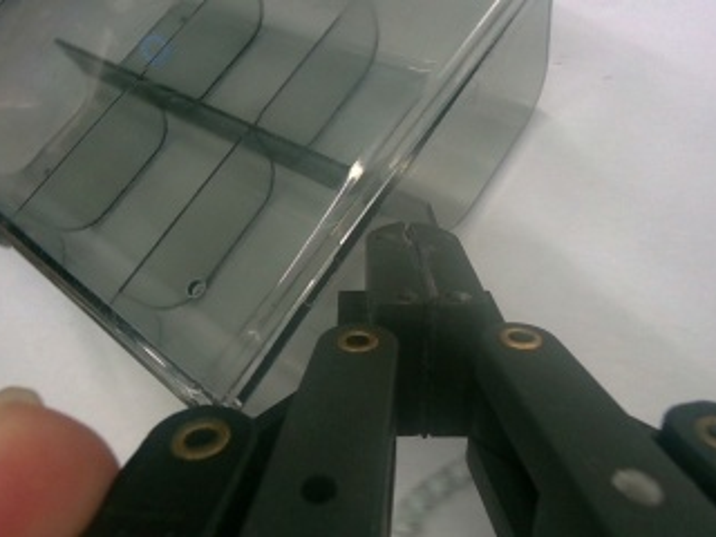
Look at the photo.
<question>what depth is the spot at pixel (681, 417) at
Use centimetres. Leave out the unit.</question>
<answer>5.9</answer>
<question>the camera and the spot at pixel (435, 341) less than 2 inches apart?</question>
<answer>no</answer>
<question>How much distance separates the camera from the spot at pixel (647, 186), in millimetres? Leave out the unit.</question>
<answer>126</answer>
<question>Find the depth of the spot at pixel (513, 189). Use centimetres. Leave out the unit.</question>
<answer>13.7</answer>
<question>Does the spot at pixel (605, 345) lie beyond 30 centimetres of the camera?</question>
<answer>no</answer>
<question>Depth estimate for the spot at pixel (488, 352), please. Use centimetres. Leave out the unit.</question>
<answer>7.1</answer>
